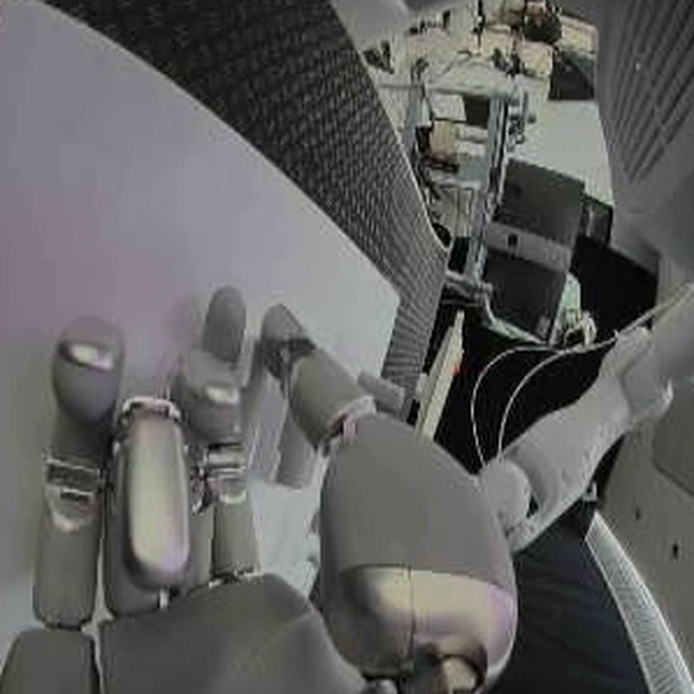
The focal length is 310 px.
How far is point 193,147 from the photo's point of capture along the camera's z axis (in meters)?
0.094

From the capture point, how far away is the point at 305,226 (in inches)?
6.57

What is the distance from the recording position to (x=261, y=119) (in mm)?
121

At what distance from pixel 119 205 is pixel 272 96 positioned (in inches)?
3.26

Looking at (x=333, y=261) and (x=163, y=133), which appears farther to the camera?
(x=333, y=261)

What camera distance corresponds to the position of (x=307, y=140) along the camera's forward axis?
0.505ft

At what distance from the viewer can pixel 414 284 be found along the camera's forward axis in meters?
0.448

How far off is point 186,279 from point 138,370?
3.2 centimetres

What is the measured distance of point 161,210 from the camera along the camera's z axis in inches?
3.44

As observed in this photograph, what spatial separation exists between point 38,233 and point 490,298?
1.403 metres

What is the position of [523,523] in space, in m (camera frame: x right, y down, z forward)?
(0.265, 0.187, 0.399)

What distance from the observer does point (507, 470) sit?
0.420 meters

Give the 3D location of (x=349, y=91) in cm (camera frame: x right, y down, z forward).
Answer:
(0.9, -13.1, 18.3)

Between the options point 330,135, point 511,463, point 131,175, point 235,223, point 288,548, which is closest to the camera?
point 131,175

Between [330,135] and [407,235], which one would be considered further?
[407,235]

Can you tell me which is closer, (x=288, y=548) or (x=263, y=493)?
(x=263, y=493)

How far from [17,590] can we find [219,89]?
16.7cm

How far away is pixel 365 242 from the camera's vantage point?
25.4 cm

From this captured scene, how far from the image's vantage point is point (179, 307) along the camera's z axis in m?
0.102

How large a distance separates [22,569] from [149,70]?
0.142 meters

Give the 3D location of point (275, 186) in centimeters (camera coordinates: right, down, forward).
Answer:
(-3.0, -6.0, 13.8)

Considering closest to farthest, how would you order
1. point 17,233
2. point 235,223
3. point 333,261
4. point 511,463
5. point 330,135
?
point 17,233 < point 235,223 < point 330,135 < point 333,261 < point 511,463

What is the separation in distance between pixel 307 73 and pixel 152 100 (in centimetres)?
9.3
